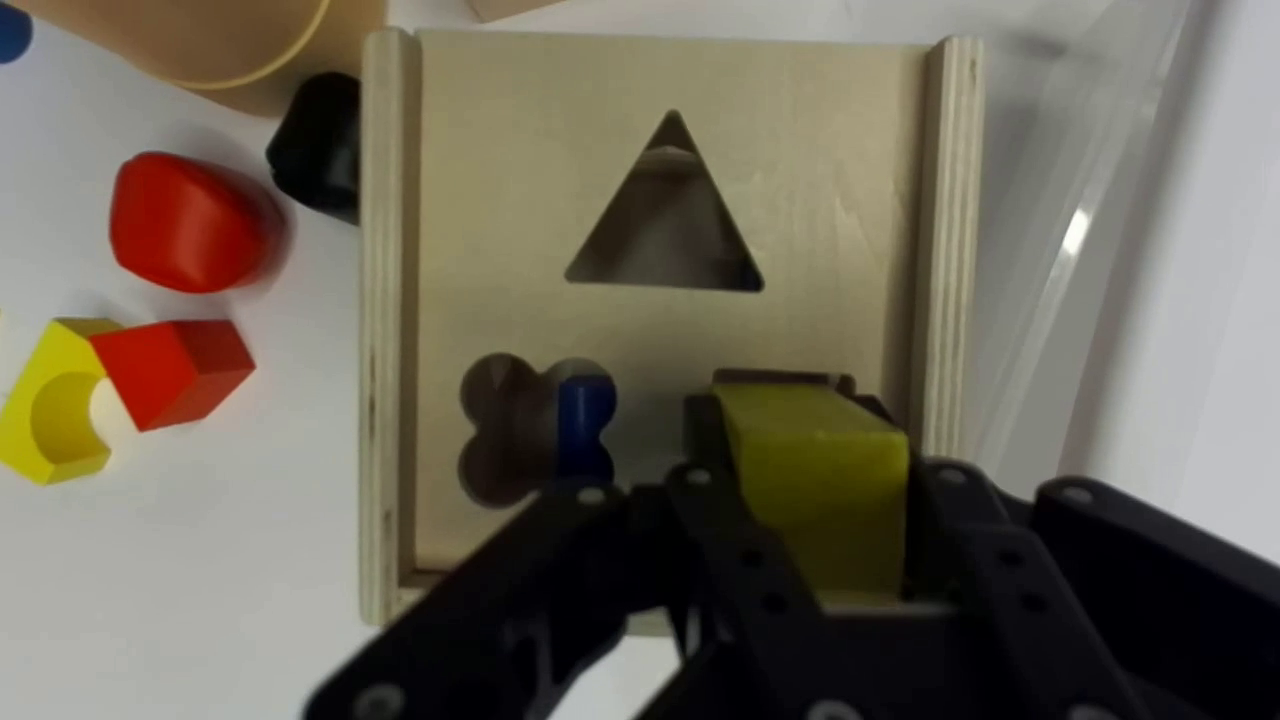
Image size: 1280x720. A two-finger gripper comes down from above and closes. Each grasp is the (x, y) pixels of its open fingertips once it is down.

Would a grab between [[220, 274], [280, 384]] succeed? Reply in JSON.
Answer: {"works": false, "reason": "blocked"}

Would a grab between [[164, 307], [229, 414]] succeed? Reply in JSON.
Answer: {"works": true}

